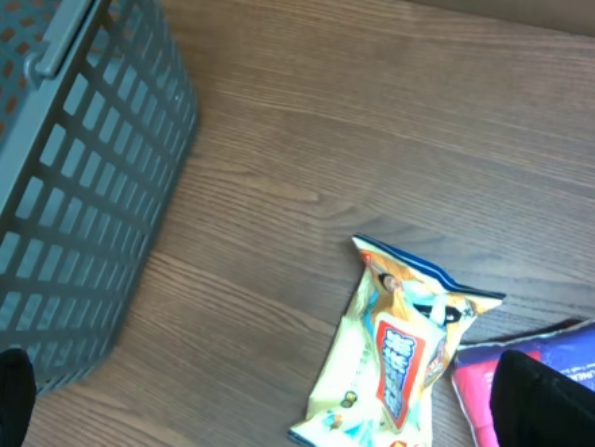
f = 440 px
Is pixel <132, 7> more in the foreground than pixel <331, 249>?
yep
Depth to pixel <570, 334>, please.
about 14.8 in
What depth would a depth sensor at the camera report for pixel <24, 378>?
about 3.5 in
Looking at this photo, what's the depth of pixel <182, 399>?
about 17.4 in
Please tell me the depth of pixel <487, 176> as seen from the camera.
about 18.2 in
